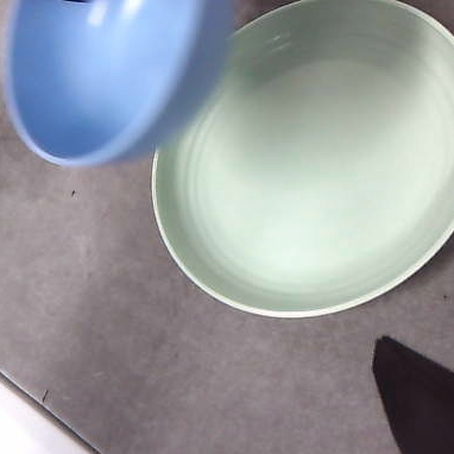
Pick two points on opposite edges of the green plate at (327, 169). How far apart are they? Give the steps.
Actual size ≈ 19.3 cm
Edges: (231, 305), (422, 12)
Apparent size = √((422 - 231)² + (305 - 12)²) = 350 px
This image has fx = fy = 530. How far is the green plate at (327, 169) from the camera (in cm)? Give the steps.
Depth = focal length · actual size / apparent size = 530 · 19.3 / 350 = 29.2 cm
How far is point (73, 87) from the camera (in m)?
0.337
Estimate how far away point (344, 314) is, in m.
0.300
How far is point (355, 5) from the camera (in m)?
0.330
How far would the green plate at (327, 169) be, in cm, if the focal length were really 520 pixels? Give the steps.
Depth = focal length · actual size / apparent size = 520 · 19.3 / 350 = 28.7 cm
